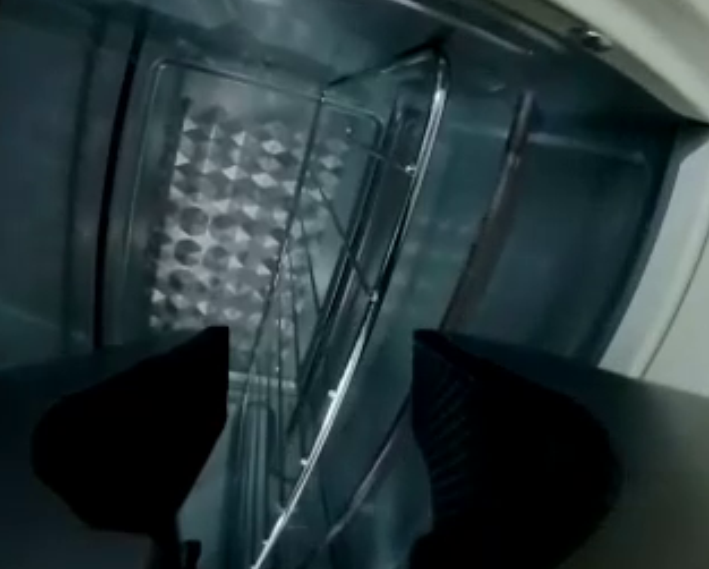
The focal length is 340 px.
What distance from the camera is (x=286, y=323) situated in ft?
1.10

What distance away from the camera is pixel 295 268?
306mm

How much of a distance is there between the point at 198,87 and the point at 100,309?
198 mm

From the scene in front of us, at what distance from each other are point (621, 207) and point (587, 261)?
18mm

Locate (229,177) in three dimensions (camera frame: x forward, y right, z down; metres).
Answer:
(0.255, -0.102, -0.083)

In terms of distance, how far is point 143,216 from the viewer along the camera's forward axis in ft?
0.83

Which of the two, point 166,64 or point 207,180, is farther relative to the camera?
point 207,180

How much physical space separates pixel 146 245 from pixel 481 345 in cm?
28.3

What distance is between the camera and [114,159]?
19.0 cm

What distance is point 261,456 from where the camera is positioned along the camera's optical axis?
302mm

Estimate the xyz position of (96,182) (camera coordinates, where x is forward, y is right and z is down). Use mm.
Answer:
(190, -178, -59)

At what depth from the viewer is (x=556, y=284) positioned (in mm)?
102

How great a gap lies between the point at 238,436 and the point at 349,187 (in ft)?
0.81

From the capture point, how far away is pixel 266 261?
0.987 feet

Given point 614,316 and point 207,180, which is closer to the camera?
point 614,316

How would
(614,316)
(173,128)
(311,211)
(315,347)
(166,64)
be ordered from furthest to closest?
(315,347)
(311,211)
(173,128)
(166,64)
(614,316)

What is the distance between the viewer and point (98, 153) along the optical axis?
0.18 m
